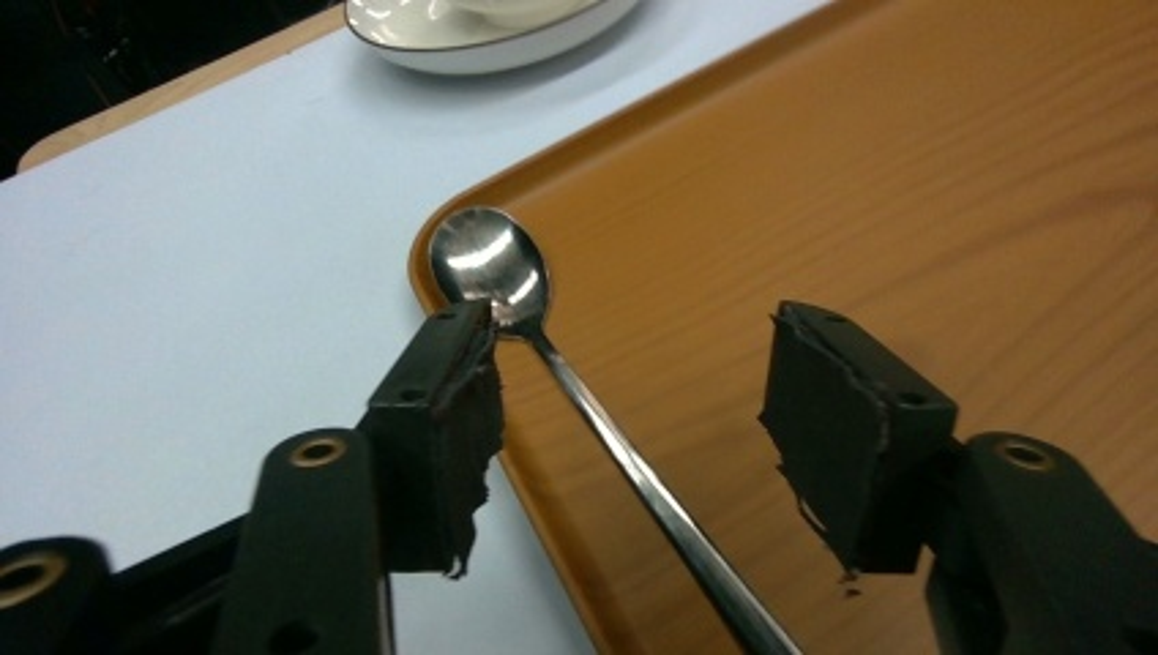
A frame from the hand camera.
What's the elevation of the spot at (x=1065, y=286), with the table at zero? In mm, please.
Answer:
0
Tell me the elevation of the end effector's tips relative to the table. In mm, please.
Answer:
61
